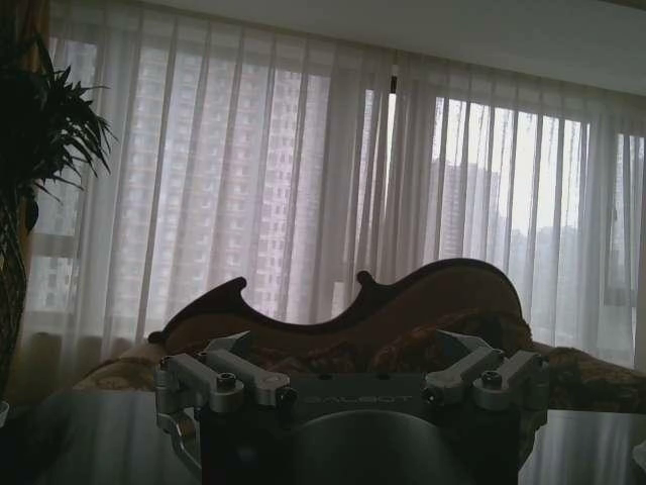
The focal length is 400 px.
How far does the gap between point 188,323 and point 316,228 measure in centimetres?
96.5

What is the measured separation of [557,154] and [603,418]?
8.259ft

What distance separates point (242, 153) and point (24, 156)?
1065mm

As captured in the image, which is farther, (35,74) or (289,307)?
(289,307)

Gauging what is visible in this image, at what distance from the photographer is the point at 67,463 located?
326 mm

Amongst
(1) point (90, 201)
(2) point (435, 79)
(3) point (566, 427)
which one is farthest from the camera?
(2) point (435, 79)

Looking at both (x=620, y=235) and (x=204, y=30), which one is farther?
(x=620, y=235)

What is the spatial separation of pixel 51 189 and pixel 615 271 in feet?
11.38

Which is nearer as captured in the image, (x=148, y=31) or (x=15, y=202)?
(x=15, y=202)

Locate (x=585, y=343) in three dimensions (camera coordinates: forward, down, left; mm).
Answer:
(2571, 636, -1719)

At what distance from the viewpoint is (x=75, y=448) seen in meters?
0.35

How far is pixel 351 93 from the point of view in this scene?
2372mm

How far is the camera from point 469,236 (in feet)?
8.14

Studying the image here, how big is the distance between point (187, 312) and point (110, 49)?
1574 millimetres

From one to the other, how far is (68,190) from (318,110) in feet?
4.71

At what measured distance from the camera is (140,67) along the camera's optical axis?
2.17m

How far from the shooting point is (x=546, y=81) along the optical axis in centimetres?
260.3

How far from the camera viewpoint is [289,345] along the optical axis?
1.59 m

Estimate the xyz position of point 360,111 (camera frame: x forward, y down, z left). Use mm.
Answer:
(2381, -805, -224)

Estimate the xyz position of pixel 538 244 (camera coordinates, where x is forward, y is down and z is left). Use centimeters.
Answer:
(254.4, -1.2, -138.7)

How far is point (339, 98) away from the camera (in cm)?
235.6

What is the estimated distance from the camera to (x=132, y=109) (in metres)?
2.16

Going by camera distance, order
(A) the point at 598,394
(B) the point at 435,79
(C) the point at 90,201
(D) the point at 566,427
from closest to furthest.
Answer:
(D) the point at 566,427, (A) the point at 598,394, (C) the point at 90,201, (B) the point at 435,79
